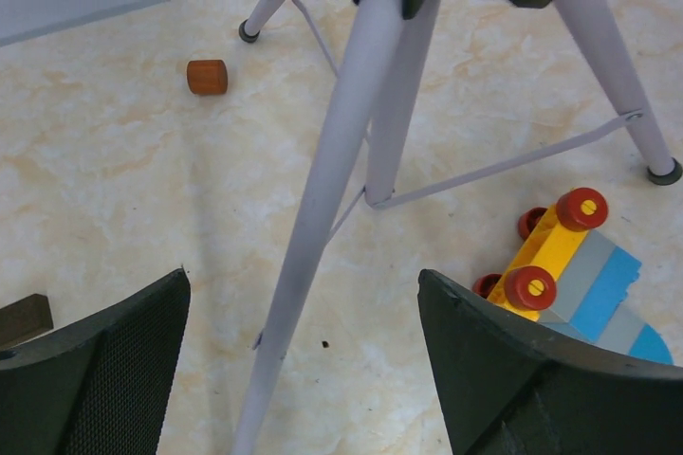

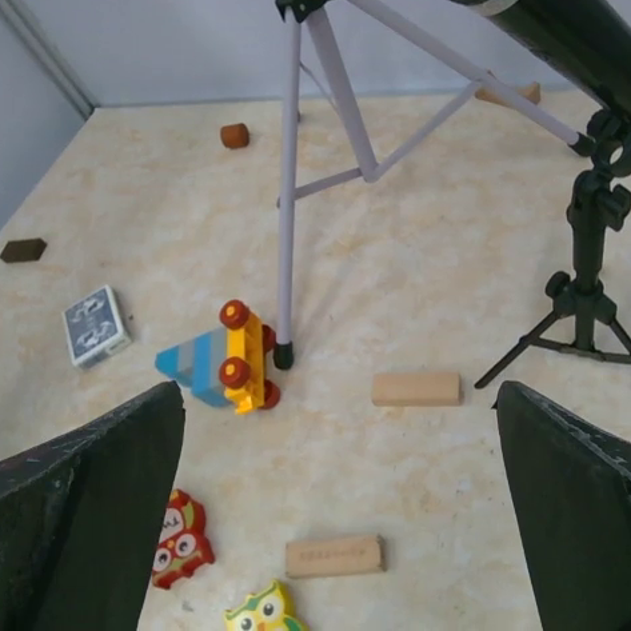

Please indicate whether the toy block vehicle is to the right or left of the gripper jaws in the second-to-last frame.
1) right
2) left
1
